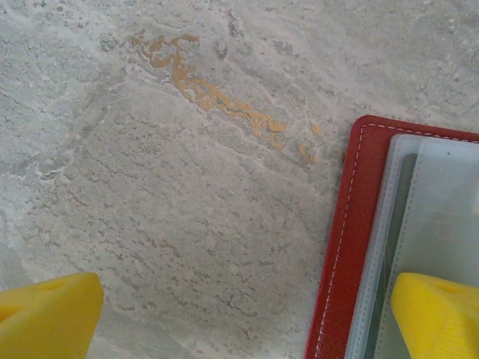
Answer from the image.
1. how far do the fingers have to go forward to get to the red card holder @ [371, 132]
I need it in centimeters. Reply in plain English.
The gripper's remaining advance to be level with the red card holder @ [371, 132] is 3.2 cm.
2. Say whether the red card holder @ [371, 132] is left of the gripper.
No.
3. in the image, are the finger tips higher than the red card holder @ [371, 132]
No.
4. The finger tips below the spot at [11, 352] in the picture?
No.
